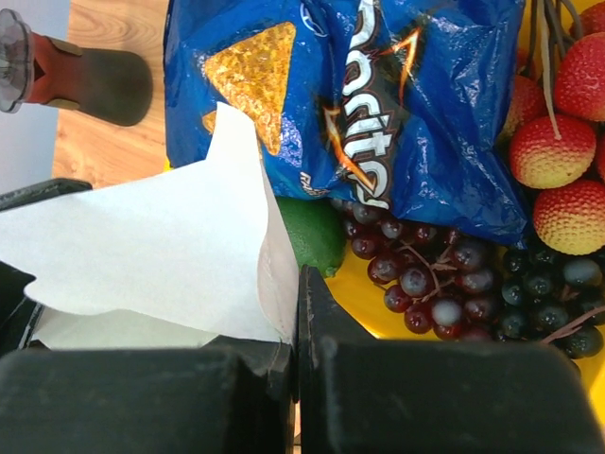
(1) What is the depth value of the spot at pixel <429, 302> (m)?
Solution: 0.276
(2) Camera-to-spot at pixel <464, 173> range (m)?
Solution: 0.230
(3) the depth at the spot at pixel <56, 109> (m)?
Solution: 0.651
